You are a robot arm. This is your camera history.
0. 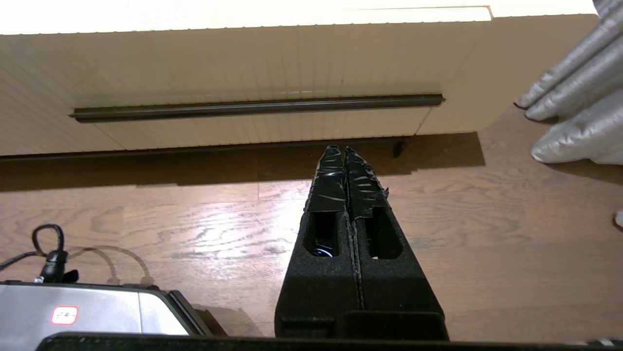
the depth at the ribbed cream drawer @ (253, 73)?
roughly 432 millimeters
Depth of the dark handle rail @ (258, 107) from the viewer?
roughly 498 millimeters
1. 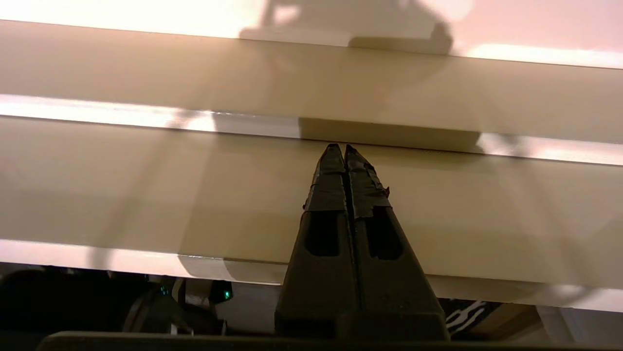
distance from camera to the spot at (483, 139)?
roughly 181 millimeters
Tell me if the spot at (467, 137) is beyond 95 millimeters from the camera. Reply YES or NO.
YES
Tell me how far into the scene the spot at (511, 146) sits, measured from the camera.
roughly 182 millimeters
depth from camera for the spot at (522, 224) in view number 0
roughly 711 millimeters
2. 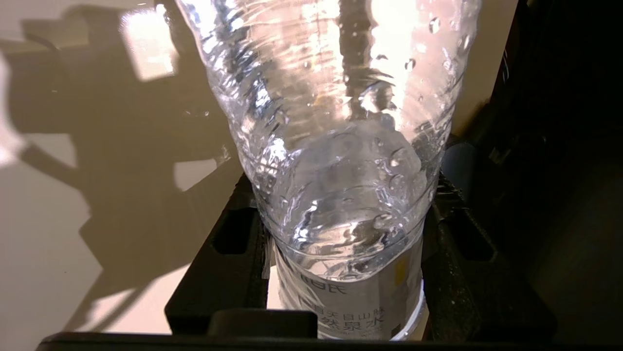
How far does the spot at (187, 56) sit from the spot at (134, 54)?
roughly 14 millimeters
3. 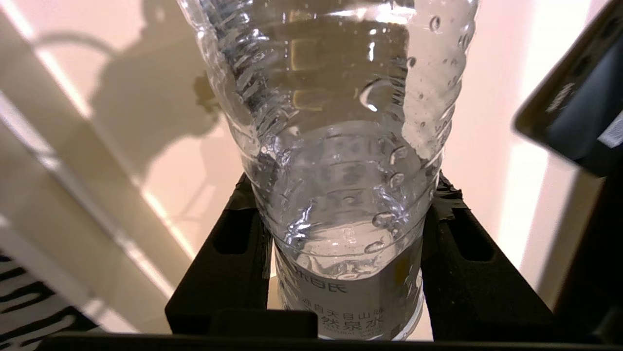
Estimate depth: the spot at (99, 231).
roughly 286 millimeters
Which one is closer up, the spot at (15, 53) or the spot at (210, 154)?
the spot at (15, 53)
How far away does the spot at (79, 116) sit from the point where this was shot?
roughly 271 millimeters
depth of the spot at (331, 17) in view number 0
roughly 359 millimeters
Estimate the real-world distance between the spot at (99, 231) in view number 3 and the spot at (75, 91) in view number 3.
roughly 125 millimeters
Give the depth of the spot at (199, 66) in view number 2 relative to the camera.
roughly 99 millimeters
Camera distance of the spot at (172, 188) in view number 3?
roughly 334 millimeters
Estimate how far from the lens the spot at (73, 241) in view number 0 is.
roughly 696 millimeters
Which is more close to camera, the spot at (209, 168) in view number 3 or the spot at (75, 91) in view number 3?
the spot at (75, 91) in view number 3
